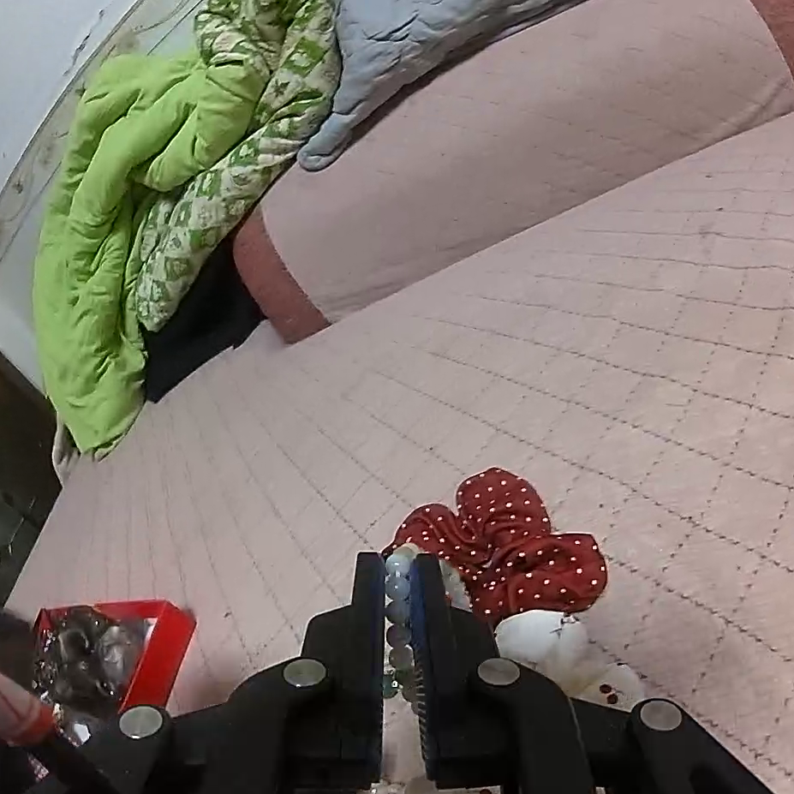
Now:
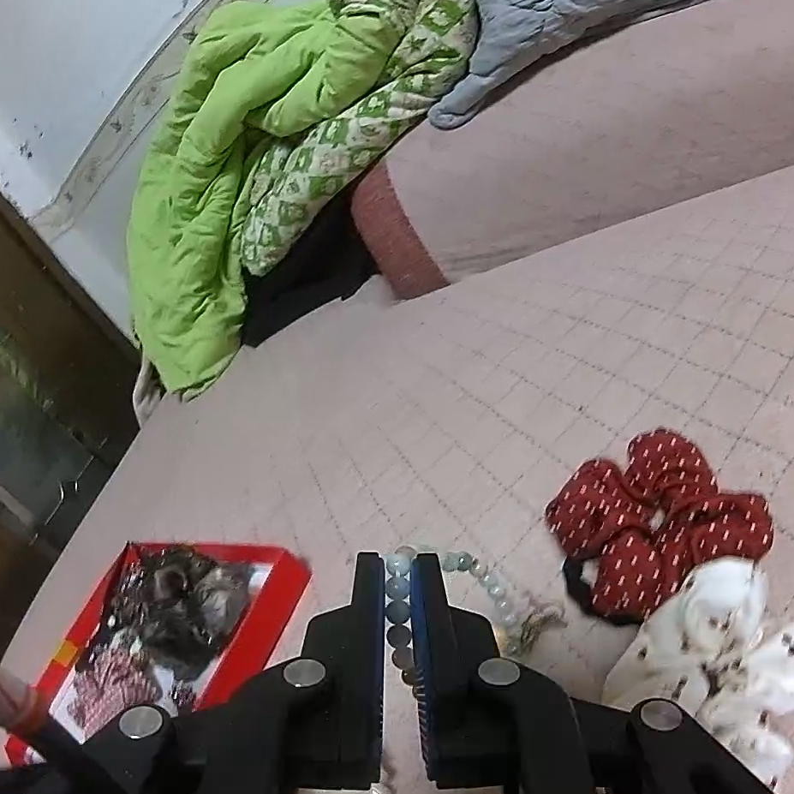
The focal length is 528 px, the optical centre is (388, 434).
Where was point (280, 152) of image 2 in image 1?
[165, 206]
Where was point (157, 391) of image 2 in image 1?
[73, 451]
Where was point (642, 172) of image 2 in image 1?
[510, 192]
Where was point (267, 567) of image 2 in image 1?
[154, 622]
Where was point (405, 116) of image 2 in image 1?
[275, 161]
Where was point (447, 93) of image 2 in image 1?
[313, 134]
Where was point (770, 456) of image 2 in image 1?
[613, 484]
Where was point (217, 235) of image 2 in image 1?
[111, 295]
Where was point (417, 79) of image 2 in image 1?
[283, 123]
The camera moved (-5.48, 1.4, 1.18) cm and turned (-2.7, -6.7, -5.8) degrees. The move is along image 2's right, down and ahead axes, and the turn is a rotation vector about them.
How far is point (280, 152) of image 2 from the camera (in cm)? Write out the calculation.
Match in image 1: (165, 206)
Lens distortion: too large to triangulate
Depth ≈ 67.0 cm
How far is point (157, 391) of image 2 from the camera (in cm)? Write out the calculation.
Match in image 1: (73, 451)
Lens distortion: too large to triangulate
Depth ≈ 99.8 cm
